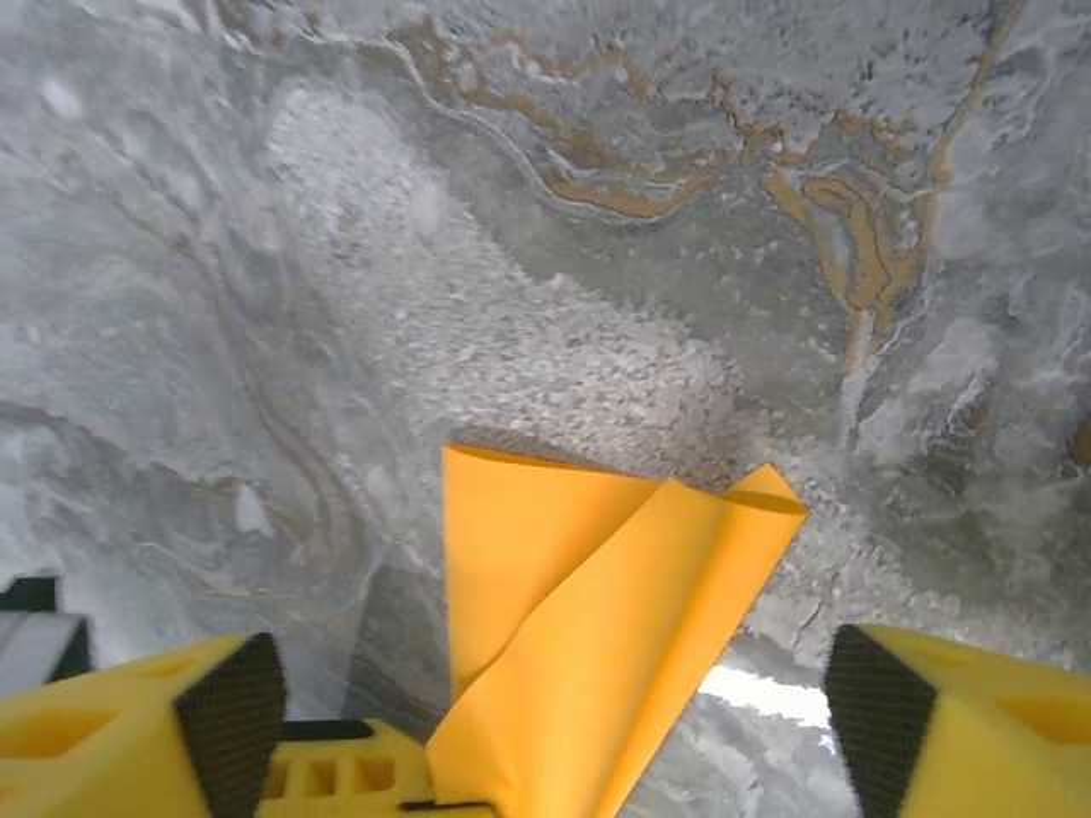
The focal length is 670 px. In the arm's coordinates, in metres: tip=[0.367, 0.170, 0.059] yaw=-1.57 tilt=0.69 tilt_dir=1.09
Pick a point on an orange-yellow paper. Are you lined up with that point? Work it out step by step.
Orange-yellow paper: at (600, 587)
Spot straight below the gripper: (666, 580)
Gap right in the image ~ -0.014 m
Gap up in the image ~ -0.004 m
Image right, in the arm's axes = (cos(yaw), sin(yaw)) = (cos(-1.57), sin(-1.57)) = (0.001, -1.000)
Image up, in the arm's axes = (-sin(yaw), cos(yaw)) = (1.000, 0.001)
Move = gap right * image right + gap up * image up = -0.014 * (0.001, -1.000) + (-0.004) * (1.000, 0.001) = (-0.004, 0.014) m
Target = tip + move = (0.367, 0.170) + (-0.004, 0.014) = (0.363, 0.184) m
Distance to move = sqrt((-0.004)**2 + 0.014**2) = 0.015 m
Lined up (within 0.02 m)? 0.015 < 0.02, so yes
